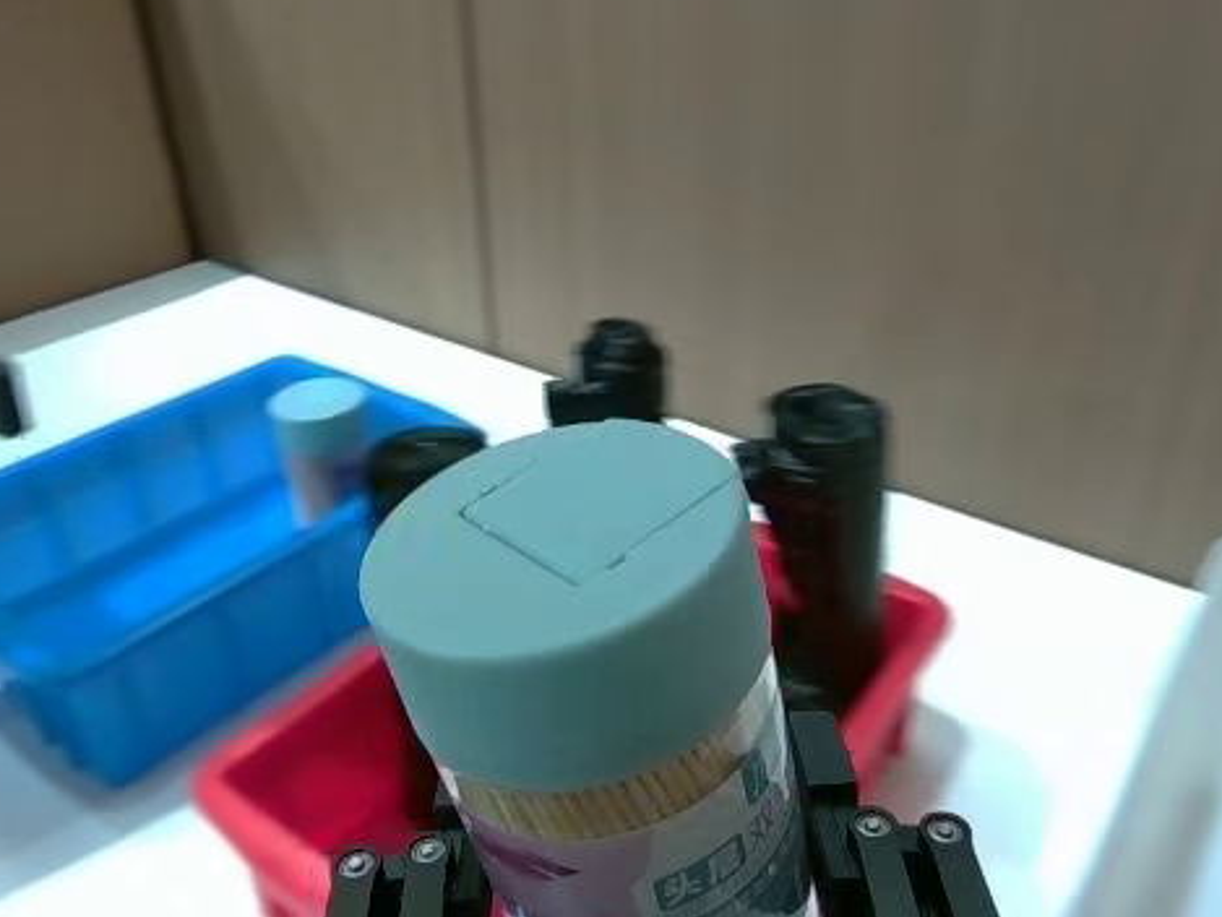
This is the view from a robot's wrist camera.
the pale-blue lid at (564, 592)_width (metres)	0.041
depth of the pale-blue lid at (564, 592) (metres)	0.108
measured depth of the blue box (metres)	0.548
